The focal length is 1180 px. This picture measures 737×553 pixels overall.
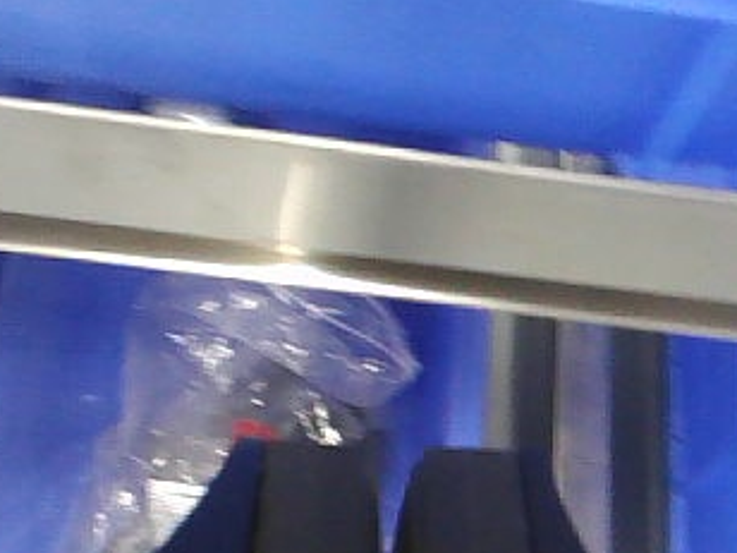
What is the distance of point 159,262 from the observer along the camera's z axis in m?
0.397

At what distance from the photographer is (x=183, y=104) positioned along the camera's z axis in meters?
0.329

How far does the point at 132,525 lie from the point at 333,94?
1.659 feet

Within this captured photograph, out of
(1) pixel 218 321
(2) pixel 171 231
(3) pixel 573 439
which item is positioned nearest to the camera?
(2) pixel 171 231

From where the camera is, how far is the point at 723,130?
30.8cm

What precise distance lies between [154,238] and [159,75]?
0.079 m

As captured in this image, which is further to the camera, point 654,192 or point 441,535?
point 654,192

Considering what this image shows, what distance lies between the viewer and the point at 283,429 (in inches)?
29.61

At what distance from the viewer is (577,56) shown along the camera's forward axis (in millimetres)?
283

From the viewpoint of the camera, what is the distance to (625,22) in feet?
0.882

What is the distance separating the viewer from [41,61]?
1.016 ft

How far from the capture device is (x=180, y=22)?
0.286 metres

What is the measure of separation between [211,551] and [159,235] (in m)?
0.285

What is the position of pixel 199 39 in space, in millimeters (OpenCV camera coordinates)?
(-42, -59, 291)

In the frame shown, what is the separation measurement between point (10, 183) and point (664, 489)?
0.646 metres

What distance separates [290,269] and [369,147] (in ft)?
0.314

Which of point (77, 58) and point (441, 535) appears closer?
point (441, 535)

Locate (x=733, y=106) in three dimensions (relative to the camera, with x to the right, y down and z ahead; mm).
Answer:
(91, -43, 297)

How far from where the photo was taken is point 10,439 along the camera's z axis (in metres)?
0.803

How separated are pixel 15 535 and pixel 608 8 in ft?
2.101

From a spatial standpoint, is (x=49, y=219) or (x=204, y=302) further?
(x=204, y=302)

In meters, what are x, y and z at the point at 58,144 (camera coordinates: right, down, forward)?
(-0.085, -0.036, 0.322)

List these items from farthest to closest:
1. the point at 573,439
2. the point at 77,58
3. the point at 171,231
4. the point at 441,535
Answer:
1. the point at 573,439
2. the point at 171,231
3. the point at 77,58
4. the point at 441,535
